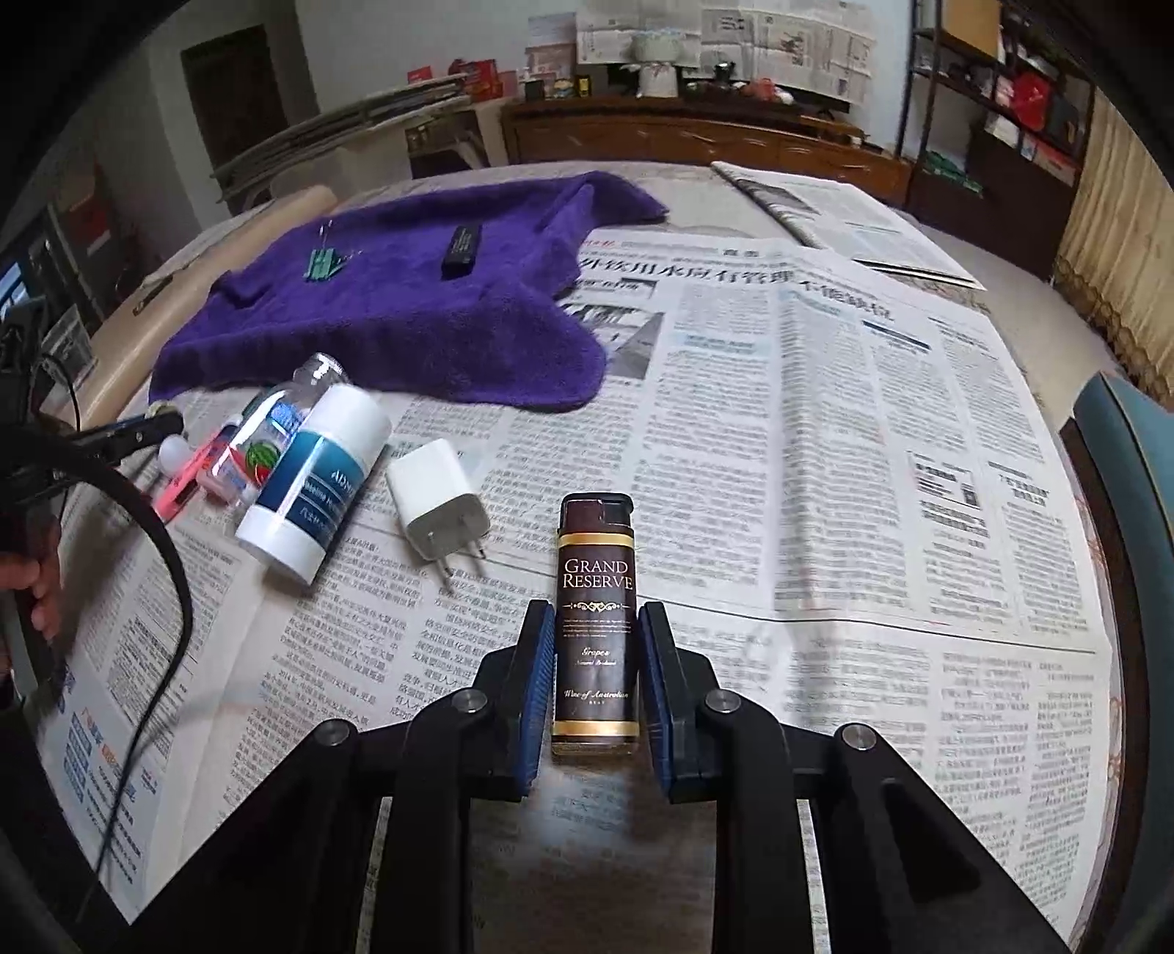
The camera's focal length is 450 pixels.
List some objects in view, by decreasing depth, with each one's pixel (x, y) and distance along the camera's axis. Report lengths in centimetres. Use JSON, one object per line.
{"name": "wooden cabinet", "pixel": [687, 132], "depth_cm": 141.8}
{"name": "newspaper", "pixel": [841, 218], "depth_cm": 32.4}
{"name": "black plastic object", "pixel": [458, 260], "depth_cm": 25.5}
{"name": "purple towel", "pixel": [497, 333], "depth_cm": 18.0}
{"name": "clear plastic bottle", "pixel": [271, 420], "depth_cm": 15.8}
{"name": "newspaper", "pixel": [851, 496], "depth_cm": 15.2}
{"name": "white charger plug", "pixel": [441, 514], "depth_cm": 13.8}
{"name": "white blue bottle", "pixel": [296, 514], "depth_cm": 13.3}

